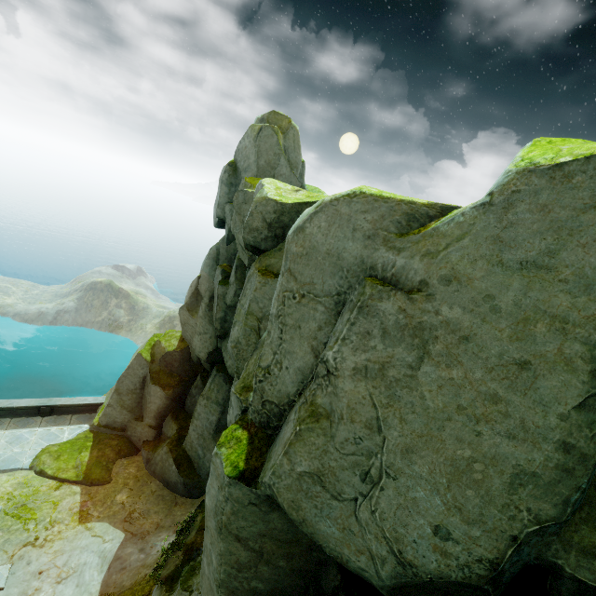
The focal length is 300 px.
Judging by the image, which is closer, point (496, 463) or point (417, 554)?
point (496, 463)

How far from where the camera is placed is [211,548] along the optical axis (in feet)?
16.3

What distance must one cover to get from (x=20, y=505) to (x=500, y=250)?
20.6 m

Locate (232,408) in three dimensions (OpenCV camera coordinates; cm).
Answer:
(-126, 211, 571)

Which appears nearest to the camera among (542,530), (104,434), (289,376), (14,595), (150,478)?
(542,530)

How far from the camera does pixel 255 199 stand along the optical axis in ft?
27.5

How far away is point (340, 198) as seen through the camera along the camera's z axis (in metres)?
4.08

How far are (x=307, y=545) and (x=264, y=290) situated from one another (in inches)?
207

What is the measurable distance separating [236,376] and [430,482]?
18.6 feet

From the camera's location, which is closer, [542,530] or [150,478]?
[542,530]

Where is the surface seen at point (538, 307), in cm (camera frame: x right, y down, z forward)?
(226, 9, 279)

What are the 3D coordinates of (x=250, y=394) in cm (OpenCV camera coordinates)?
(-82, 167, 517)

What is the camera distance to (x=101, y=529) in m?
13.6

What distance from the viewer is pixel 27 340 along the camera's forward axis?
146 feet

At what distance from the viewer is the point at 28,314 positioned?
46.2 meters

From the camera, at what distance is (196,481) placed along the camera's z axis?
630 inches

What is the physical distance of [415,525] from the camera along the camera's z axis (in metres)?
3.13

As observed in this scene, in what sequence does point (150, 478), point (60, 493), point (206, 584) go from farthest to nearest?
1. point (150, 478)
2. point (60, 493)
3. point (206, 584)

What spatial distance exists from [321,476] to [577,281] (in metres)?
3.38

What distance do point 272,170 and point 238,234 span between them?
4.41 m

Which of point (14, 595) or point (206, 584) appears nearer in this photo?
point (206, 584)

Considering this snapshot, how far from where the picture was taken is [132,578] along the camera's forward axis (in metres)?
11.5

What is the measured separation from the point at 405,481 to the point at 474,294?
2.11m
